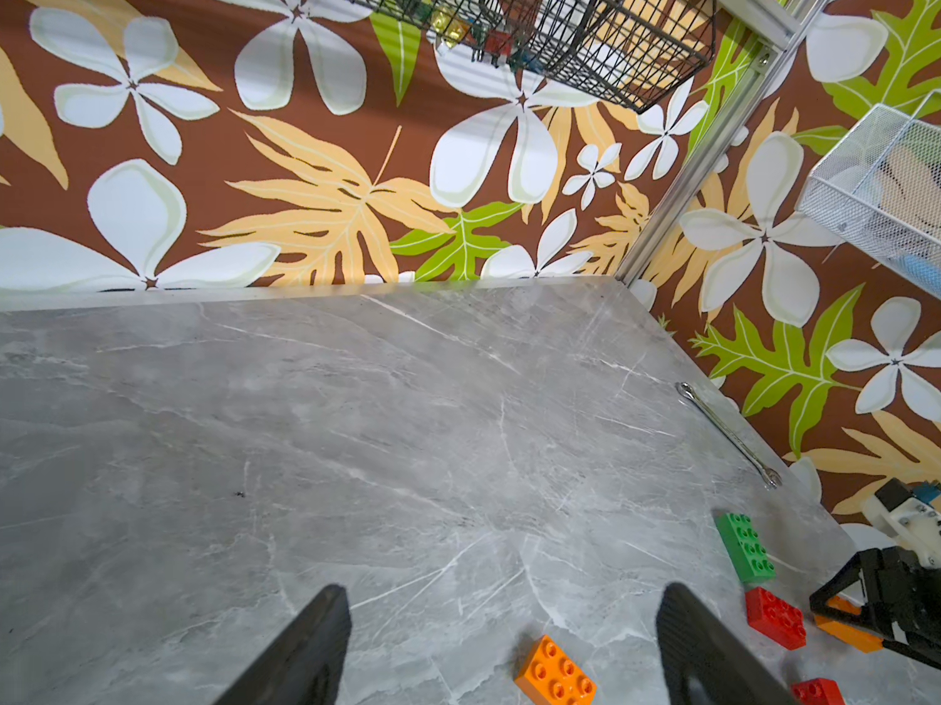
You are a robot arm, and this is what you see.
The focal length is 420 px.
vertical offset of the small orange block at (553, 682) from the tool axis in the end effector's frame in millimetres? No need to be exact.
down 223
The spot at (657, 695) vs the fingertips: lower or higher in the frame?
lower
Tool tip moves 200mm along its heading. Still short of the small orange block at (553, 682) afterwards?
no
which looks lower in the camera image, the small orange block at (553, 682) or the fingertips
the small orange block at (553, 682)
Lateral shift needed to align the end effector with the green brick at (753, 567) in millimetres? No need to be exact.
right 258
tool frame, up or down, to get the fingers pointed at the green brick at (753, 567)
down
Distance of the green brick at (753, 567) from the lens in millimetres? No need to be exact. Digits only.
433
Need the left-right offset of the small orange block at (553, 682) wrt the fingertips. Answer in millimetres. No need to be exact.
right 35
